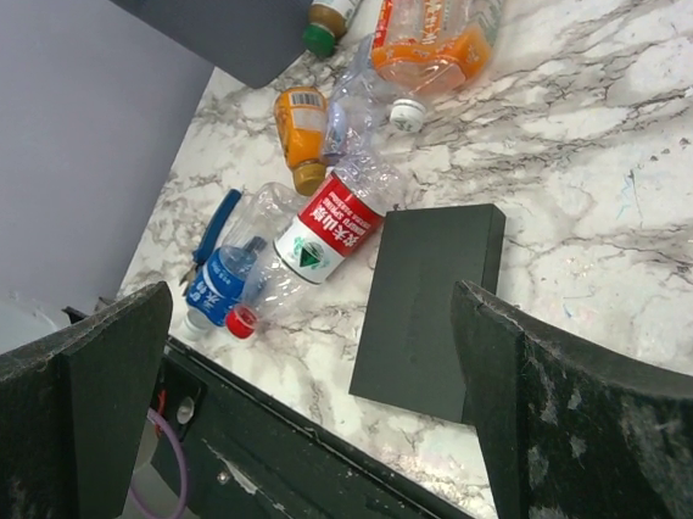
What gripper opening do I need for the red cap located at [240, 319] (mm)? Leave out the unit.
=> 30
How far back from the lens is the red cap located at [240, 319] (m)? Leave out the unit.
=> 0.474
